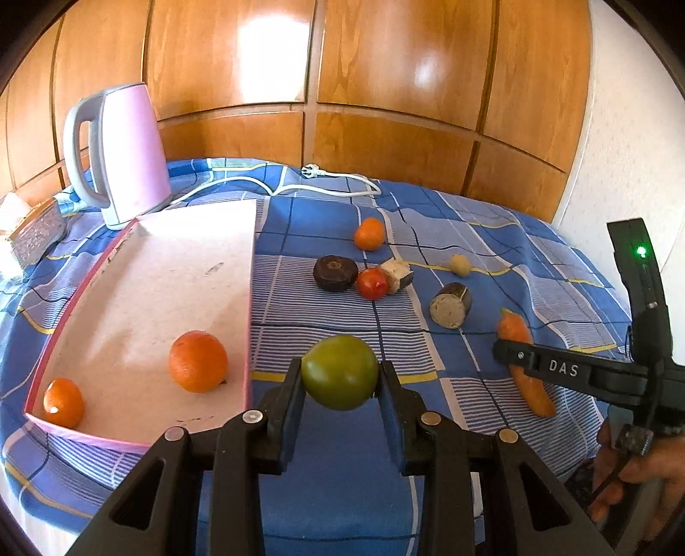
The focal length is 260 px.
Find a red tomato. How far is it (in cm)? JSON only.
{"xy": [372, 282], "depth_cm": 22.7}
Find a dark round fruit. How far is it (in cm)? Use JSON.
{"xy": [336, 273], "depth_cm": 23.3}
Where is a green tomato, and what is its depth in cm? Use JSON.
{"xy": [338, 367], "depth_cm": 9.9}
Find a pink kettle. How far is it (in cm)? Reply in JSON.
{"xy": [132, 184], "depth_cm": 28.0}
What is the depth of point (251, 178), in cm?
46.2
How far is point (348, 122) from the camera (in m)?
0.448
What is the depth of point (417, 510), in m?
0.103
